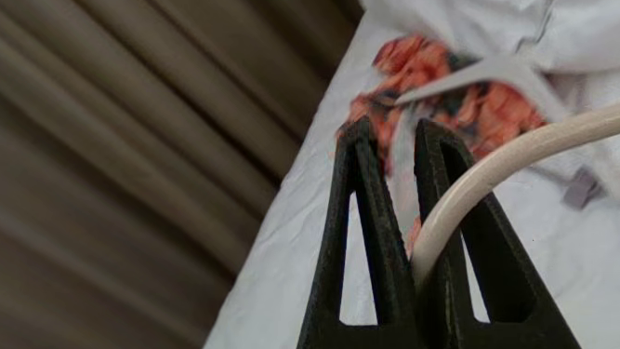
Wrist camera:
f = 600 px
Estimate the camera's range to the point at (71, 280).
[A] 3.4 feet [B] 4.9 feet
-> B
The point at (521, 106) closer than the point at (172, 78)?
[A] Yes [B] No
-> A
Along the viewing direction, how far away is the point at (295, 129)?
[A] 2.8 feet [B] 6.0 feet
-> B
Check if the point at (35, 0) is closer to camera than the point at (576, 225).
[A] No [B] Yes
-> A
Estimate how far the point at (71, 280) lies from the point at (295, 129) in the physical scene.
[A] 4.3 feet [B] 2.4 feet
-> B
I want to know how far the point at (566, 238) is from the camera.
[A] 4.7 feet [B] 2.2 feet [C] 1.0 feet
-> B
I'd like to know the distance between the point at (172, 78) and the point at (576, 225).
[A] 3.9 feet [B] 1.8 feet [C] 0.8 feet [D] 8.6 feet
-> A
